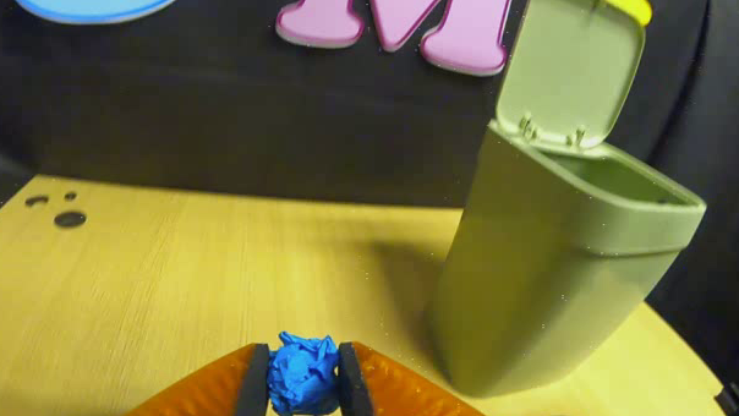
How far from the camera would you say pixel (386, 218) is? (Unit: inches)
Approximately 27.2 inches
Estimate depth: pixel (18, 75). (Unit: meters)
Approximately 0.349 meters
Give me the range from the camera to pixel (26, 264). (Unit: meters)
Approximately 0.359 meters
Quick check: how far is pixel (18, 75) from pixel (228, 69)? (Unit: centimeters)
Approximately 31.5 centimeters
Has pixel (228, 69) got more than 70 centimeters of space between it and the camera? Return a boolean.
False
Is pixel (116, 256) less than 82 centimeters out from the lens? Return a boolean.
True
